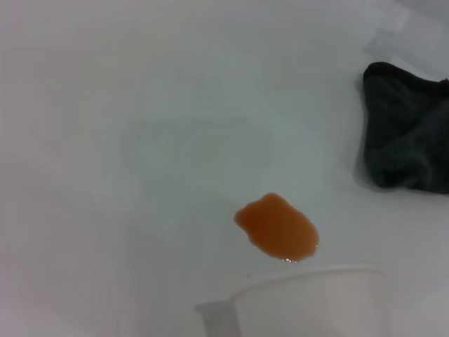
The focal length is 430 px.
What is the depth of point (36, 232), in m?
0.23
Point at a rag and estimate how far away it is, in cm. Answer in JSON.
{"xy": [407, 137], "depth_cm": 28.8}
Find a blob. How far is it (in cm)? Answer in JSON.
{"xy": [277, 227], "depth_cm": 26.0}
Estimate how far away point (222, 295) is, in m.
0.23
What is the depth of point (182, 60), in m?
0.33
